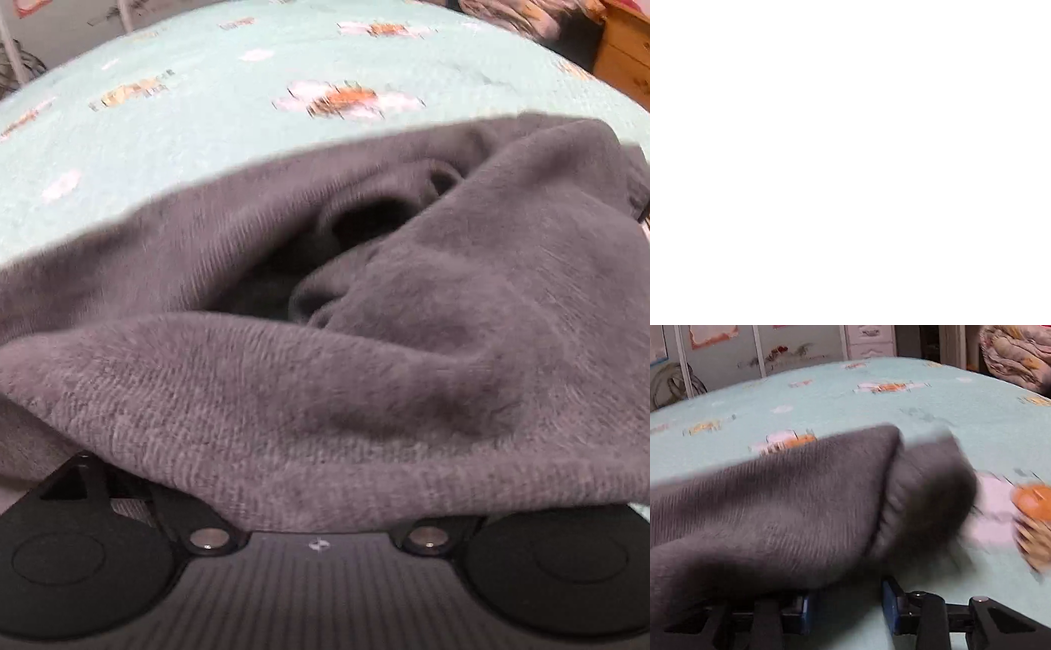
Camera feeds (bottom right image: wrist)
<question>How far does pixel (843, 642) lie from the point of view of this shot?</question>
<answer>13.0 centimeters.</answer>
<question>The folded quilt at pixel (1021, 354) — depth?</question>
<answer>104.4 centimeters.</answer>
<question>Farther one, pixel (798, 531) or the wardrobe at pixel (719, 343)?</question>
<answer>The wardrobe at pixel (719, 343).</answer>
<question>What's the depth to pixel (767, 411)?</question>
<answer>62.2 centimeters.</answer>
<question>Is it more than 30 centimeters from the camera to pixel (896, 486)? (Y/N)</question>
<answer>N.</answer>
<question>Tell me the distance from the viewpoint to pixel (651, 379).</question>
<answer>190.7 centimeters.</answer>
